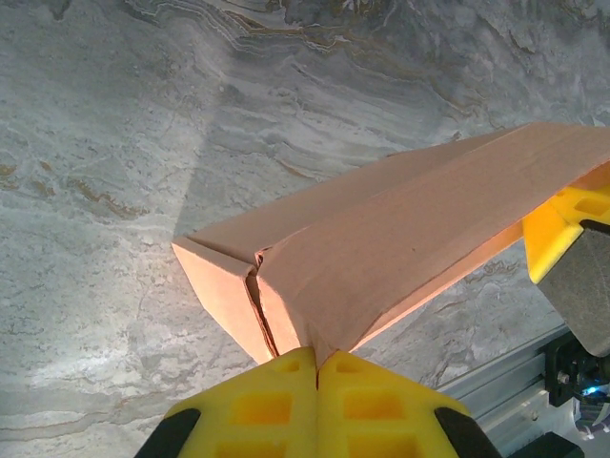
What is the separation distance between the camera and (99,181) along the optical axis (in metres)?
0.17

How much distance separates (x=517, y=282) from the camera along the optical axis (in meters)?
0.34

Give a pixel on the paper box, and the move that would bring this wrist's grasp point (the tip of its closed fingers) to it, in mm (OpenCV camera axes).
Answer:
[410, 239], offset (25, -32, 3)

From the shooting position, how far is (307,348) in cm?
8.9

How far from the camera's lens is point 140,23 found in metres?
0.17

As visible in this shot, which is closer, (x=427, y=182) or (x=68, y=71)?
(x=427, y=182)

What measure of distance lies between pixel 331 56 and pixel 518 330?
11.91 inches

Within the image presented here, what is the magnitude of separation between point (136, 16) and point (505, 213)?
17.7cm

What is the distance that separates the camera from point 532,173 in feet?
0.39

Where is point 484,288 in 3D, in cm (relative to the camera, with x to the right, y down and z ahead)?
(15.1, 5.1, 32.1)

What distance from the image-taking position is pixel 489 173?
0.395 ft

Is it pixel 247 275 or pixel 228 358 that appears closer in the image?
pixel 247 275

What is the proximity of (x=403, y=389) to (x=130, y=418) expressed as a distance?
172 millimetres

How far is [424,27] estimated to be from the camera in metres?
0.26

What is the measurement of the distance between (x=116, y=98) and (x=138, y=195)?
0.147 feet

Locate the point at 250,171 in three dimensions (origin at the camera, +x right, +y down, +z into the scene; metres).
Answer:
(-0.033, -0.032, 0.206)

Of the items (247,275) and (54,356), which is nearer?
(247,275)

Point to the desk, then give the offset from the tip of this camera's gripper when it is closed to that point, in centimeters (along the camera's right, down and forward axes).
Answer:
(87, 372), offset (-10.6, 3.2, 8.2)

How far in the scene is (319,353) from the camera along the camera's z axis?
8.2cm
